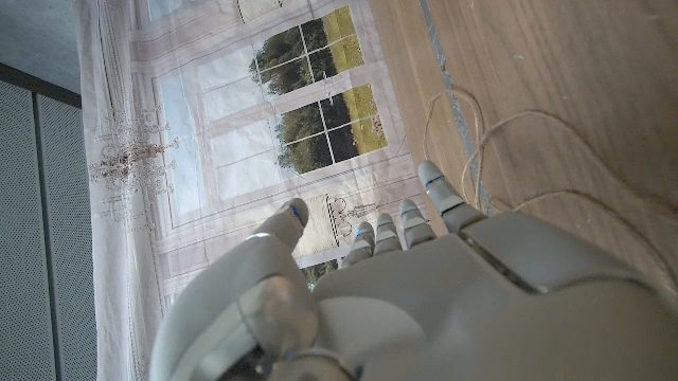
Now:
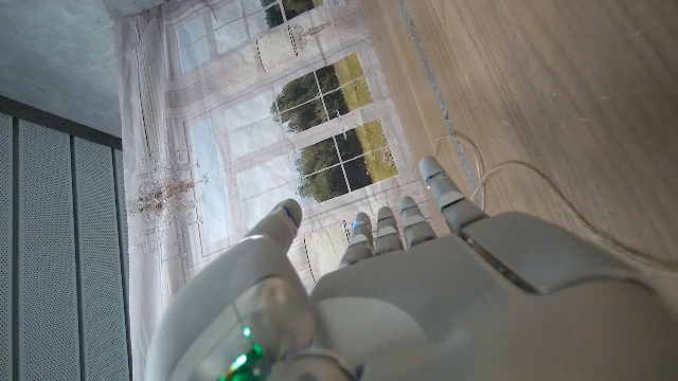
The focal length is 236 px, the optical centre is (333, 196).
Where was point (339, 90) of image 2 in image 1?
[327, 49]
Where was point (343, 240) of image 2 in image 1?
[324, 216]
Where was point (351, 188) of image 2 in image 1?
[335, 160]
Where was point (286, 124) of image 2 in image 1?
[266, 85]
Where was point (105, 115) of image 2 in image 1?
[72, 72]
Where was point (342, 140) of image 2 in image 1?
[328, 105]
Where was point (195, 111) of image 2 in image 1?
[165, 66]
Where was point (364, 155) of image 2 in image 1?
[352, 123]
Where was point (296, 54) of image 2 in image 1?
[280, 4]
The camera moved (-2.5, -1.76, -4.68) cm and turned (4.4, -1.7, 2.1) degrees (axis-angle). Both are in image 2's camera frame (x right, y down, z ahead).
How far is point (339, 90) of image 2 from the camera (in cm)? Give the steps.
Same point in image 1: (327, 49)
Lens distortion: small, but non-square pixels can throw off triangulation
Depth ≈ 64.5 cm
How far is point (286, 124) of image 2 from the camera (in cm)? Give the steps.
Same point in image 1: (266, 85)
Lens distortion: small, but non-square pixels can throw off triangulation
Depth ≈ 65.8 cm
